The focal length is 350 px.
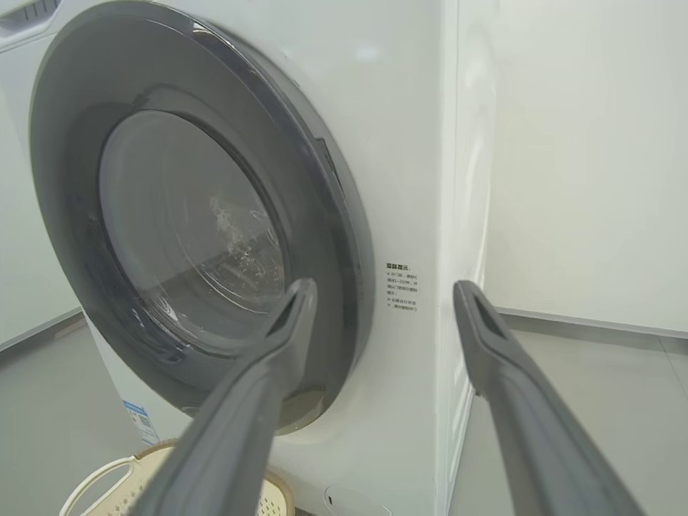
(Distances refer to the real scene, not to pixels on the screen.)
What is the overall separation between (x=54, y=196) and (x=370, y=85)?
1.340 ft

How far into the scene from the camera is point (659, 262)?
28.15 inches

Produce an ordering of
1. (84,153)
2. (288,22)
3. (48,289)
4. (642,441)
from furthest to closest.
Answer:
1. (48,289)
2. (642,441)
3. (84,153)
4. (288,22)

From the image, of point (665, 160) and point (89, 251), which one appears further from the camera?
point (665, 160)

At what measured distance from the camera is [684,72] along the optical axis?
577 millimetres

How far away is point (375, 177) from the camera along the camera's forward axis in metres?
0.285

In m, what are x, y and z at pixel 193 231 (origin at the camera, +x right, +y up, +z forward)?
(-0.183, 0.033, 0.442)

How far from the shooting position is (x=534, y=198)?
764 millimetres

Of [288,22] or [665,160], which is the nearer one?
[288,22]

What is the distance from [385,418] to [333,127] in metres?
0.302

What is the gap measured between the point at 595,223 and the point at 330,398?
72.0 centimetres

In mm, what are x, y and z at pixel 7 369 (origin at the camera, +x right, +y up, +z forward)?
(-923, -306, 995)

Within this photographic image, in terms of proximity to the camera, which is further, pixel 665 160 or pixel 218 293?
pixel 665 160

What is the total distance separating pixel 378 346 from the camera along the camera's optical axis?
0.349 metres

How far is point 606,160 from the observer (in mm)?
683

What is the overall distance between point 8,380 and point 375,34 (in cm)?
122.6

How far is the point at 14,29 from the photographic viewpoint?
1.434 feet

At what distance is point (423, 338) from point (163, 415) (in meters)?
0.479

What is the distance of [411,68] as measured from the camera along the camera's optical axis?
0.798 ft

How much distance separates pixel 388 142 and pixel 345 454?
1.208ft

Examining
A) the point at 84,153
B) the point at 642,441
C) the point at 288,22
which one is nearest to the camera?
the point at 288,22

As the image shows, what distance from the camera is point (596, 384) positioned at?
2.388 feet

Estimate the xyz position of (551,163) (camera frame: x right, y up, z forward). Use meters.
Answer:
(0.445, 0.205, 0.726)
